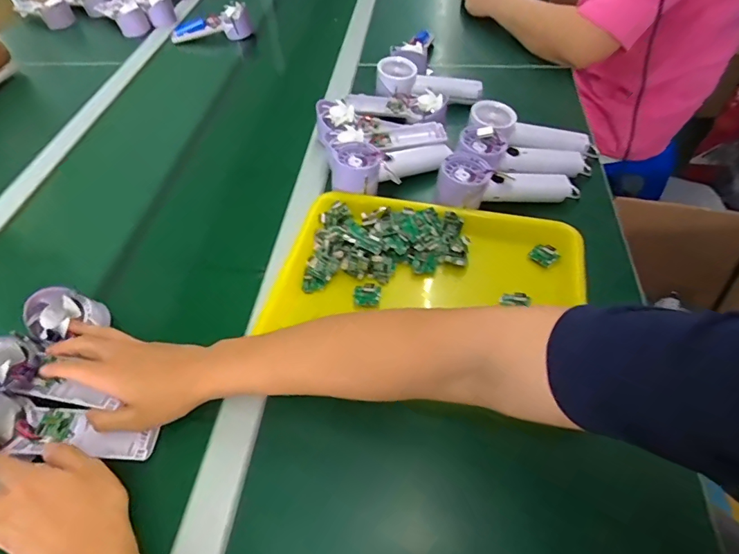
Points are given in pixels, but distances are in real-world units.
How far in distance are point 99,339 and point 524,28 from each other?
2.818ft

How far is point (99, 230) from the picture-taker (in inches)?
36.88

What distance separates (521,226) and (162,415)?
44.0 centimetres

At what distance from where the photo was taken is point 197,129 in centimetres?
90.8

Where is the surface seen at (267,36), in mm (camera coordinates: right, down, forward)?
(-353, -831, 1506)

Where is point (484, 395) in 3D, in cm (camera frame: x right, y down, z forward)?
(8.0, 8.2, 30.4)

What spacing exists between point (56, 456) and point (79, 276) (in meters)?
0.69

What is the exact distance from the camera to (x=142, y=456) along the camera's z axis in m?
0.40

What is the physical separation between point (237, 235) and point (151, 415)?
0.59 meters

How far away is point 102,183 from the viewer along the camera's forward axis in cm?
90.9

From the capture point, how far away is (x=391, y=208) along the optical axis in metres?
0.56

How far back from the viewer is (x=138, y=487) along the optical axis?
0.39 meters

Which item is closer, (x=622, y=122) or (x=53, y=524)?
(x=53, y=524)

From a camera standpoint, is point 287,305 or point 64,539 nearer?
point 64,539

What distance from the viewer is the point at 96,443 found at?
412mm

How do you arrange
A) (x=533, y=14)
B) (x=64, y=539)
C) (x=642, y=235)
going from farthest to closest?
(x=642, y=235) > (x=533, y=14) > (x=64, y=539)

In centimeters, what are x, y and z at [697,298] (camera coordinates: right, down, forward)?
(82.5, 5.3, 109.8)

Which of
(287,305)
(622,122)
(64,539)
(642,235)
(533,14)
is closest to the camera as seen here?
(64,539)

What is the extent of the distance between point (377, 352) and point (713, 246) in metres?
1.04

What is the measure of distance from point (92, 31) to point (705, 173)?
1903 mm

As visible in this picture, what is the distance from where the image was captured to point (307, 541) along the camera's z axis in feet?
1.58

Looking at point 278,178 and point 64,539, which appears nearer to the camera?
point 64,539

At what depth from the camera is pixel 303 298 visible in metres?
0.51
